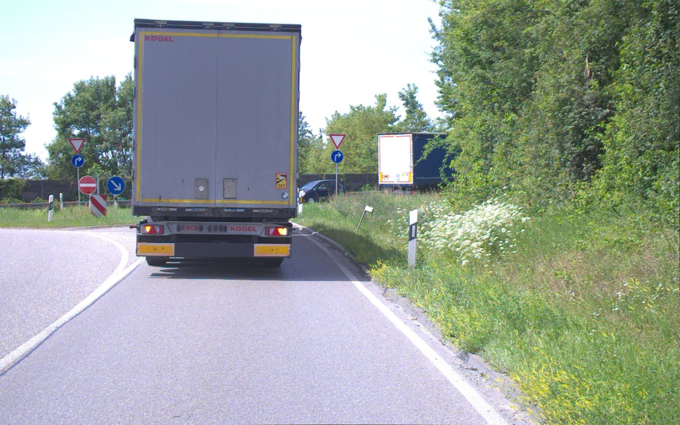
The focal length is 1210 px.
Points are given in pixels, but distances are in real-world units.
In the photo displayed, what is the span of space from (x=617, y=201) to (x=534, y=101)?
10159 mm

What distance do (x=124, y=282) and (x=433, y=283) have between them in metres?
4.92

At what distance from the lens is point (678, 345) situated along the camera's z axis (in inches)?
441

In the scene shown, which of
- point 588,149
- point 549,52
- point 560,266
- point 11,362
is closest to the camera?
point 11,362

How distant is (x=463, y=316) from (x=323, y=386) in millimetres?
2409

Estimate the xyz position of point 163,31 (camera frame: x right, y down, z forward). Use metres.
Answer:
(-2.60, -2.62, 18.12)

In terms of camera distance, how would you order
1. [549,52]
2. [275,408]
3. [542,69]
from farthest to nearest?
[542,69]
[549,52]
[275,408]

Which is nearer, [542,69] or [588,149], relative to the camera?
[588,149]

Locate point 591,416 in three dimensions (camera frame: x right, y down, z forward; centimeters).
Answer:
(138, 113, 661)

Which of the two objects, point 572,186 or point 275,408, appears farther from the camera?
point 572,186

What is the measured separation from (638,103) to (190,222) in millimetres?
7786

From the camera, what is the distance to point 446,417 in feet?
26.3

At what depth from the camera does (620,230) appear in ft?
60.8

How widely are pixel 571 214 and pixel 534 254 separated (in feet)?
5.60

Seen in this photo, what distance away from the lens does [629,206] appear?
19.5m

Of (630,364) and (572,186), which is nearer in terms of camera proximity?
(630,364)

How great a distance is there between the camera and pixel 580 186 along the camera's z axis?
22060 millimetres

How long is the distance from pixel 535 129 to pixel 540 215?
5.14 m

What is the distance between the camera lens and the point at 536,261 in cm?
1949

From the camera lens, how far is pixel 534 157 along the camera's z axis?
94.7 feet

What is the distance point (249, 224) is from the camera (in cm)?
2203

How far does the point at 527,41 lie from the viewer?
28.9 m

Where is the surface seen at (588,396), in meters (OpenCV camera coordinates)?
(1.60, 1.20, 7.74)
